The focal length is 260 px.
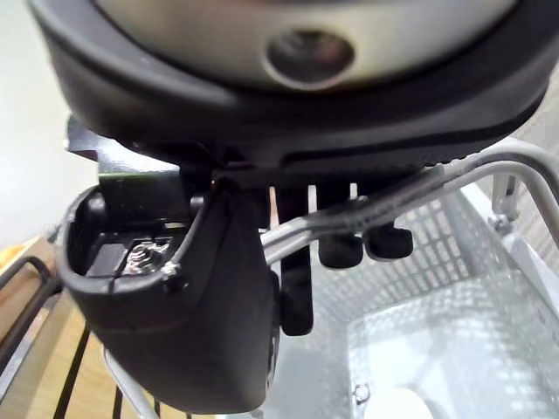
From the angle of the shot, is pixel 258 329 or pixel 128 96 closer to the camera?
pixel 128 96

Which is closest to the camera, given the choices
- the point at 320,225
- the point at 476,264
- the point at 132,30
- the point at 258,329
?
the point at 132,30

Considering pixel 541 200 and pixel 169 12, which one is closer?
pixel 169 12

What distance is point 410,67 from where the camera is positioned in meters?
0.045

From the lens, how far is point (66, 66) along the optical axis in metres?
0.044

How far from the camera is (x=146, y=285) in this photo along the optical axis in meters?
0.045

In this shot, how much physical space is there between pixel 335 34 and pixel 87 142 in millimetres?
57

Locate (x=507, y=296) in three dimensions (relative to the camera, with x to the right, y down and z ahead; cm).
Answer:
(20.4, 7.7, 24.1)

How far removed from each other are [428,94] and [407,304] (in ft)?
1.245

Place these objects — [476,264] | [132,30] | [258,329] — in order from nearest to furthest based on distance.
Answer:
[132,30], [258,329], [476,264]

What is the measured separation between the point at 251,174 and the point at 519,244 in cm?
21.2

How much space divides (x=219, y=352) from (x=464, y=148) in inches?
2.83

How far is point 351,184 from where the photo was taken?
0.353 ft

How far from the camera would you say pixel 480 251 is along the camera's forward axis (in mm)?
259

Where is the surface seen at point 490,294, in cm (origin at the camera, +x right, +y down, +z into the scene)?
(23.2, 9.2, 29.7)

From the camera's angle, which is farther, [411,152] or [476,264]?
[476,264]

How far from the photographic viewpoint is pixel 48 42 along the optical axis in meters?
0.043

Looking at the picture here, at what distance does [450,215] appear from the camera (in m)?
0.282

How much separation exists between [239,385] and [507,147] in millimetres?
123

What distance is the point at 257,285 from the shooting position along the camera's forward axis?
0.244 ft

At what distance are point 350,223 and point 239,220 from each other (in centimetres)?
5.5

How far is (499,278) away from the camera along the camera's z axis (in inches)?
9.52

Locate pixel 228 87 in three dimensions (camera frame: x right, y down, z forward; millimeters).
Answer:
(-10, -22, 46)
